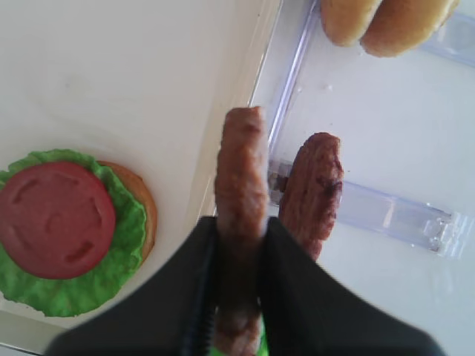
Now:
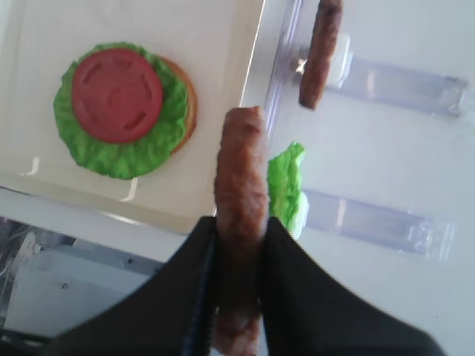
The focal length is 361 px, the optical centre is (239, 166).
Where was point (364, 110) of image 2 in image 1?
[345, 237]
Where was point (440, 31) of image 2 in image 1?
[431, 158]
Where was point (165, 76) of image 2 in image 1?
[119, 196]
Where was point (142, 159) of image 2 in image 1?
[86, 291]
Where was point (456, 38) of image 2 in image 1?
[446, 166]
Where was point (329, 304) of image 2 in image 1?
on the gripper
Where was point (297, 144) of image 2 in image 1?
hidden
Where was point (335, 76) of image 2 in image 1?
hidden
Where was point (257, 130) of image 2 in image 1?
moved
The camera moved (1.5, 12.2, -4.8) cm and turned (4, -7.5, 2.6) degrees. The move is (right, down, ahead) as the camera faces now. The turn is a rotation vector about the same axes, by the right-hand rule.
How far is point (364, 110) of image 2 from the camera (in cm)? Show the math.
Same point in image 1: (345, 237)
Lens distortion: small
Corrected for the turn = (345, 237) rotated by (-4, 7.5, -2.6) degrees = (405, 262)
Parallax in y = 262 − 110 = 152 px
Pixels from centre = 262 − 166 = 96 px
Depth = (focal length × move down − pixels from centre × move ahead) / parallax = (361 × 12.2 − 96 × (-4.8)) / 152 = (4404.2 − (-460.8)) / 152 = 4865 / 152 = 32.0 cm
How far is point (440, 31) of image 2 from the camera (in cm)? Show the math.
Same point in image 1: (431, 158)
Lens distortion: small
Corrected for the turn = (431, 158) rotated by (-4, 7.5, -2.6) degrees = (497, 173)
Parallax in y = 173 − 31 = 142 px
Pixels from centre = 173 − 166 = 7 px
Depth = (focal length × move down − pixels from centre × move ahead) / parallax = (361 × 12.2 − 7 × (-4.8)) / 142 = (4404.2 − (-33.6)) / 142 = 4437.8 / 142 = 31.3 cm
